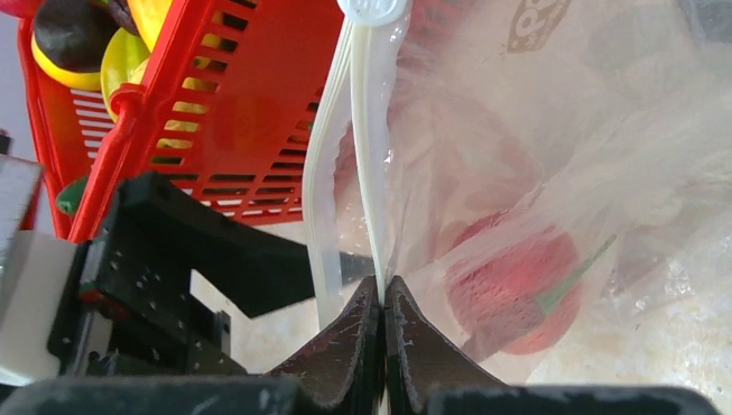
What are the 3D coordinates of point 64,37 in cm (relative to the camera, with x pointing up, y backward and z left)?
(13.1, -39.0, 23.3)

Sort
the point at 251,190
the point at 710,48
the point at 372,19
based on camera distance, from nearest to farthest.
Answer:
the point at 372,19, the point at 710,48, the point at 251,190

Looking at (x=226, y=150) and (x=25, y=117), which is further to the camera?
(x=25, y=117)

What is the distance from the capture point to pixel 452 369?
0.259ft

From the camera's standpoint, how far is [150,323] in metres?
0.19

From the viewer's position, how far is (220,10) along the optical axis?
28.1 cm

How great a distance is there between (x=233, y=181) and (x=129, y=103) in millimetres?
125

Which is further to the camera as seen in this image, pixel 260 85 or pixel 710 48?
pixel 260 85

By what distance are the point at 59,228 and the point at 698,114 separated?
44.8 centimetres

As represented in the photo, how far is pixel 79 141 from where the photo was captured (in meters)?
0.45

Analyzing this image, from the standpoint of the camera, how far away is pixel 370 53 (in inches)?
4.16

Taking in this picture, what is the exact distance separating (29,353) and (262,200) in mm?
294

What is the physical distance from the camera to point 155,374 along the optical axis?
181 mm

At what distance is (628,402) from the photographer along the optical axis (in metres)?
0.03

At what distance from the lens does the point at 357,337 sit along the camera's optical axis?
0.10 m

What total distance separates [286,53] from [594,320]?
0.28 meters

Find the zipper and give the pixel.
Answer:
[367,158]

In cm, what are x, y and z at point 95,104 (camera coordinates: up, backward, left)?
(10.0, -49.1, 26.4)
